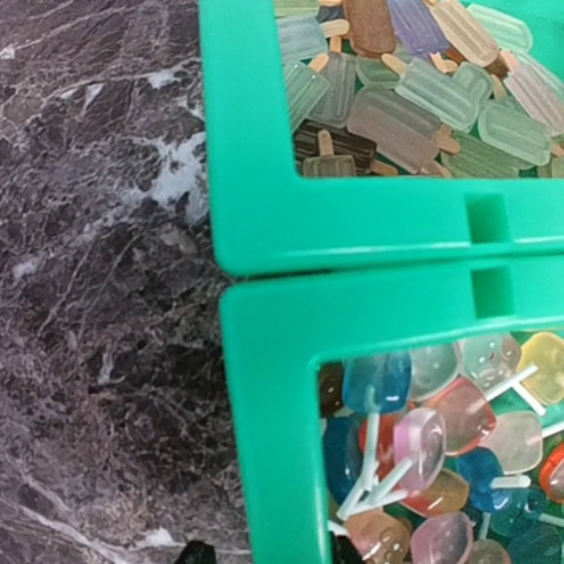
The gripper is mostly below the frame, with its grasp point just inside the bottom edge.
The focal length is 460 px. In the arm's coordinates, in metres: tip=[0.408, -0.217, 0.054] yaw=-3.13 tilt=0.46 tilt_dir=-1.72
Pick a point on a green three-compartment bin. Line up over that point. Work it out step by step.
Green three-compartment bin: at (474, 248)
Where the gripper would land: (258, 500)
Error right in the image ~ 0.025 m
Error up in the image ~ 0.061 m
Image right, in the arm's axes = (cos(yaw), sin(yaw)) = (cos(-3.13), sin(-3.13)) = (-1.000, -0.012)
Image up, in the arm's axes = (-sin(yaw), cos(yaw)) = (0.012, -1.000)
Move = error right * image right + error up * image up = 0.025 * (-1.000, -0.012) + 0.061 * (0.012, -1.000) = (-0.024, -0.061) m
New position = tip + move = (0.408, -0.217) + (-0.024, -0.061) = (0.384, -0.278) m
Length of the move = sqrt((-0.024)**2 + (-0.061)**2) = 0.066 m
Lined up before the move (within 0.02 m)? 0.066 >= 0.02, so no
